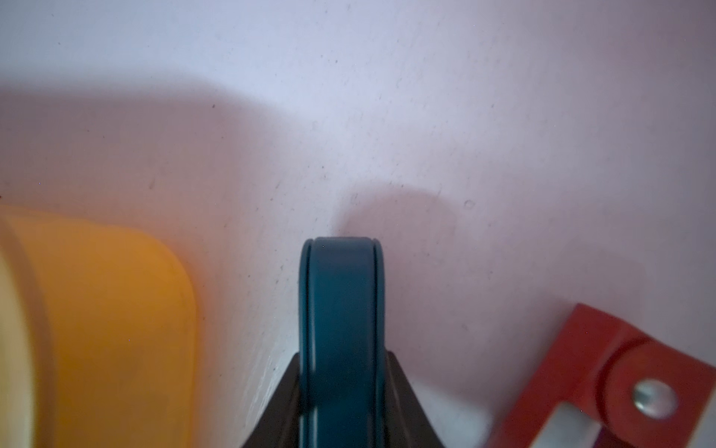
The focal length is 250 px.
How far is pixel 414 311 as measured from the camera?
0.105m

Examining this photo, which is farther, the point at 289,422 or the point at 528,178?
the point at 528,178

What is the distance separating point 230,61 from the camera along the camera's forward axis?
12.4cm

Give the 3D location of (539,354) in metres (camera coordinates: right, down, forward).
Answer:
(0.072, 0.046, 0.095)

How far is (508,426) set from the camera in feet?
0.290

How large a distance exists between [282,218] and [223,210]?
31 mm

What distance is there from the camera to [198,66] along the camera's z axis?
12.8 cm

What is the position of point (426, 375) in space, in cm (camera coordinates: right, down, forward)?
(3.2, 5.8, 10.3)

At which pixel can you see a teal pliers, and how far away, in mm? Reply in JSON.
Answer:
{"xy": [341, 302], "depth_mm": 81}

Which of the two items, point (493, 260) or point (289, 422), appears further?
point (493, 260)

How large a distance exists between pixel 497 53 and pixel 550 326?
10.3 cm

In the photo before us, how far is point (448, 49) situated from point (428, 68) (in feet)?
0.036

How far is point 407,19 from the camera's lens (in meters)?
0.110

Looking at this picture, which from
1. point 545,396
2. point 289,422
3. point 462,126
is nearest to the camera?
point 289,422

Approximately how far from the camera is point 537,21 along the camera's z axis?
0.333 ft

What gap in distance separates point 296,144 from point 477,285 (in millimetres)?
95

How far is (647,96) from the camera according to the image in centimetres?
9.3

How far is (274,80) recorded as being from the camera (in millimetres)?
119
